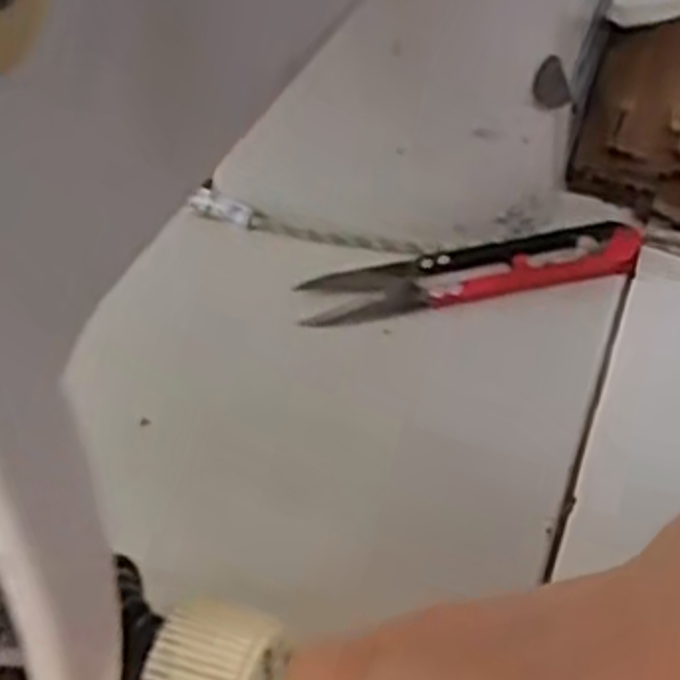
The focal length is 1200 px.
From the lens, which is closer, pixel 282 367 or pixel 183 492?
pixel 183 492

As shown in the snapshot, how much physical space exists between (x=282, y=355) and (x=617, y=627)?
0.539ft

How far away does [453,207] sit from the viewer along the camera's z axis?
15.01 inches

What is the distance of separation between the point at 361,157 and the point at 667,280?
103 millimetres

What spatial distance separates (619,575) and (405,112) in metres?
0.170

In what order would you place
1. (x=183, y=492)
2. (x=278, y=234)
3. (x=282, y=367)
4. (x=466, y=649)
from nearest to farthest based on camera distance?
(x=466, y=649) < (x=183, y=492) < (x=282, y=367) < (x=278, y=234)

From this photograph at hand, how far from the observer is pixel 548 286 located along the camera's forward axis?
37.6 cm

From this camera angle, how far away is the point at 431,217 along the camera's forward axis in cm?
38.2

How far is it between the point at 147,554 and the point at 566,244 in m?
0.165

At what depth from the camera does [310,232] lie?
0.398 m

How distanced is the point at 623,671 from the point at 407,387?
0.154m

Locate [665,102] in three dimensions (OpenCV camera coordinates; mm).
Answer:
(112, -82, 413)

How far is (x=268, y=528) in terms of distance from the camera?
1.047 ft

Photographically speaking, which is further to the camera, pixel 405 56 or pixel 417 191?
pixel 417 191

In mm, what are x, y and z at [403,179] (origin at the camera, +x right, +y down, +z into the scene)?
(20, -49, 373)

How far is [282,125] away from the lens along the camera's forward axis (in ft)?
1.211

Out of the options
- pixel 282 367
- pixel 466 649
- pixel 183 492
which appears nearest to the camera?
pixel 466 649

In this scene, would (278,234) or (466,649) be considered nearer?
(466,649)

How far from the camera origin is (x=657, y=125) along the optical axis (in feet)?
1.339

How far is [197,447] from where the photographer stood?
1.113ft

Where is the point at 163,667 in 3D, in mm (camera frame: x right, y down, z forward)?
(-20, 37, 136)

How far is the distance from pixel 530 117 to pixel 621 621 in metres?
0.184

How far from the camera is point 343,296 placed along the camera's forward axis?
37.3cm
